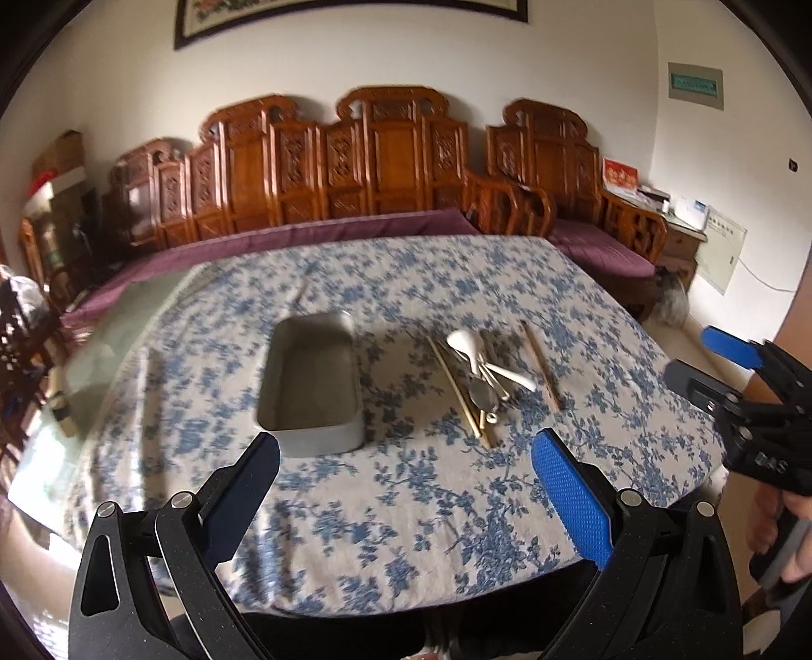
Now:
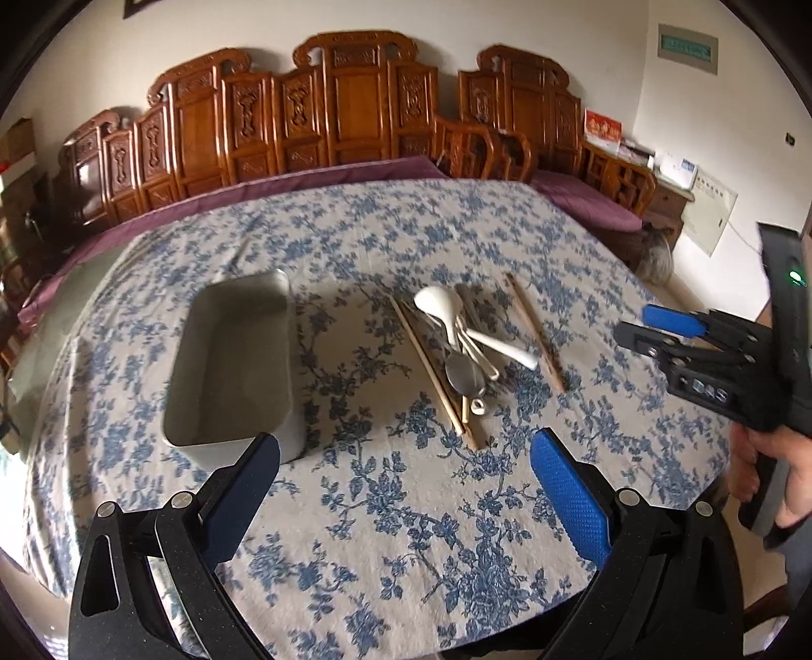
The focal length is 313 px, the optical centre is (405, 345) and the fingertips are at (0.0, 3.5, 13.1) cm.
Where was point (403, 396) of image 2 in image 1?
[437, 409]
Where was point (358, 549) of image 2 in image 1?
[400, 513]
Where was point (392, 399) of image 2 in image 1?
[428, 411]
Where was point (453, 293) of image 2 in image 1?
[477, 335]
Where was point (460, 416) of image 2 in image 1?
[478, 424]
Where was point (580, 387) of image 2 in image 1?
[574, 408]
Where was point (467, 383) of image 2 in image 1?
[485, 401]
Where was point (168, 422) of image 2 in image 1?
[261, 418]
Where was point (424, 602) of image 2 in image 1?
[446, 555]
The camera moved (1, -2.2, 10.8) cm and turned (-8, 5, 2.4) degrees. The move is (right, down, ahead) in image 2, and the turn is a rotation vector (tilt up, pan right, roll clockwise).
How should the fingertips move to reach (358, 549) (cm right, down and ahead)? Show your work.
Same point in image 1: (400, 513)
Lens distortion: too large to triangulate
Depth ~ 19.4 cm
Right of the camera ~ -3.5 cm
Down from the camera ~ 15.1 cm
Offset = (right, down, depth) - fingertips = (-3.5, 15.1, 19.4) - (0.0, 3.5, 13.1) = (-3.5, 11.6, 6.3) cm
Is that point where the fingertips would close? no
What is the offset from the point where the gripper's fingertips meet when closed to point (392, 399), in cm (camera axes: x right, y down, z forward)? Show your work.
Same point in image 1: (428, 411)
Lens distortion: small
With the camera's turn undone = (428, 411) rotated by (8, -5, -2.4) degrees = (402, 366)
Disparity in y = 366 - 399 = -33 px
Pixels from centre = 366 - 345 = 21 px
Depth = (focal length * move down - pixels from centre * move ahead) / disparity = (313 * (-2.2) - 21 * 10.8) / (-33) = (-688.6 - 226.8) / (-33) = -915.4 / (-33) = 27.7 cm
Right of the camera = (x - centre x) * depth / focal length = (392 - 405) * 27.7 / 313 = -1.2 cm
Down from the camera = (y - centre y) * depth / focal length = (399 - 345) * 27.7 / 313 = 4.8 cm
Offset = (right, down, depth) - fingertips = (-1.2, 4.8, 27.7) - (0.0, 3.5, 13.1) = (-1.2, 1.3, 14.6) cm
Is that point where the fingertips would close? no
